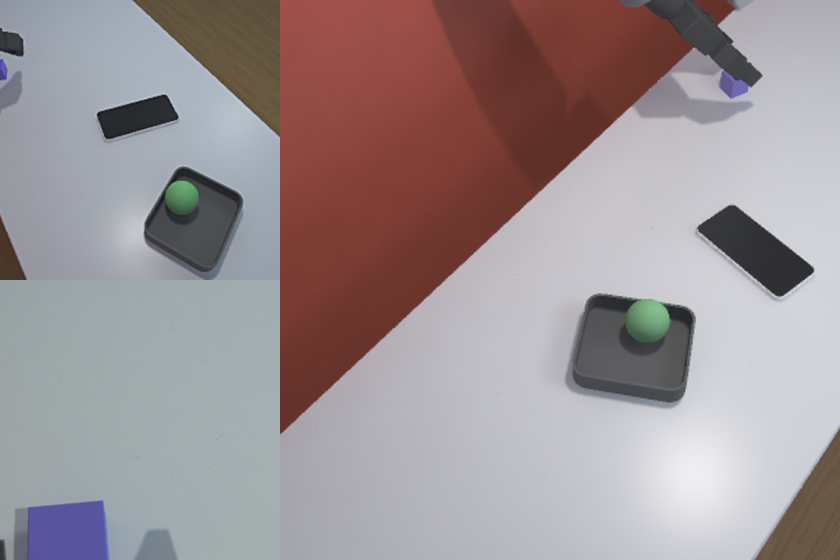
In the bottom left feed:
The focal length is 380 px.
**Question:** Which one is less deep in the scene, the cube at <68, 533> or the point at <151, 431>?
**Answer:** The cube at <68, 533>

**Question:** Which one is less deep in the scene, the point at <70, 513> or the point at <25, 360>?
**Answer:** The point at <70, 513>

**Question:** Which one is less deep in the scene, the point at <207, 310> or the point at <196, 469>?
**Answer:** The point at <196, 469>

**Question:** Estimate, in the real 3D scene, the distance from the point at <207, 310> to the cube at <68, 533>. No need to be exact.
**Answer:** Approx. 170 mm

**Question:** depth from camera for the point at <57, 390>
No need to be exact.
**Answer:** Approx. 219 mm

**Question:** At what distance from the camera does the point at <272, 381> appear? No need to be exact.
**Answer:** Approx. 227 mm

